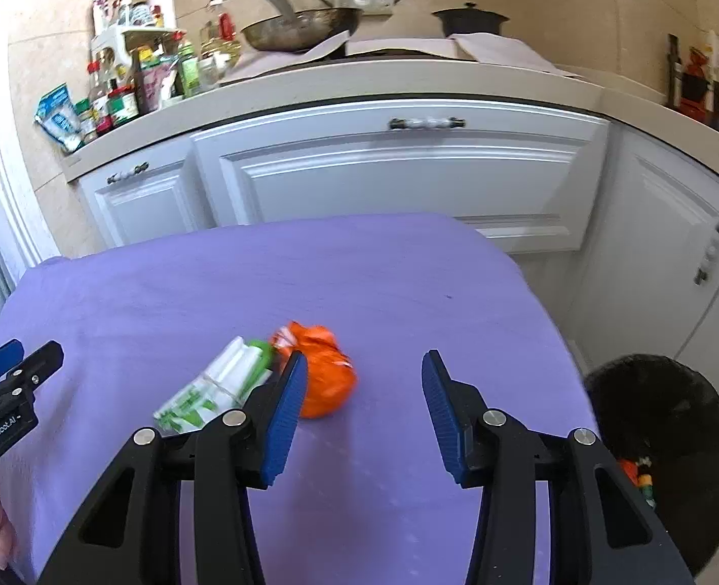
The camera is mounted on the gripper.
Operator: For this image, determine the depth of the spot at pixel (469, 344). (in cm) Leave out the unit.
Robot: 19.2
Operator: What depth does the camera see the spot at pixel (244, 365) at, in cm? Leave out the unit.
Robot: 17.3
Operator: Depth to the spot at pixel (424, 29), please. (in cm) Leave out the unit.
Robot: 74.2
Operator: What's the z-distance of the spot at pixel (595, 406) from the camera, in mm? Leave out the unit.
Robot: 241
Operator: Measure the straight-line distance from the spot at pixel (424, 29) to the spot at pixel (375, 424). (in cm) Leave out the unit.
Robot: 112.1
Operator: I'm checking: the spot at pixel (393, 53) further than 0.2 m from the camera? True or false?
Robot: true
